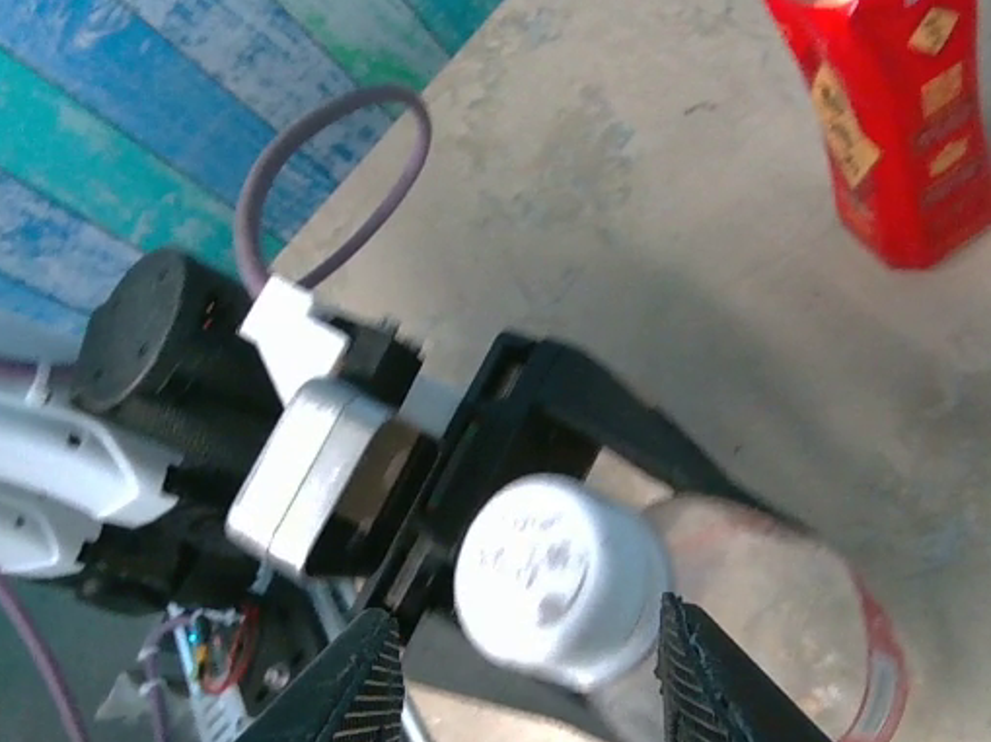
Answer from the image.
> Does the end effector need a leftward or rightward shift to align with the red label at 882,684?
Should be right.
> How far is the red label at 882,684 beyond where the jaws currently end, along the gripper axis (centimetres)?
Still 6.6 cm.
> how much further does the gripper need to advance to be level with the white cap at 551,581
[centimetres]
Looks like 2.1 cm.
